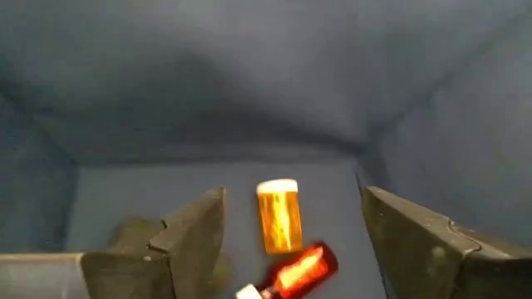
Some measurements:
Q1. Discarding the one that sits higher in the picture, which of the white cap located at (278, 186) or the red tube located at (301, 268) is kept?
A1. the red tube

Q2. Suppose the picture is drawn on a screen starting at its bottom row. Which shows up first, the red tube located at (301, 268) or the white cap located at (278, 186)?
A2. the red tube

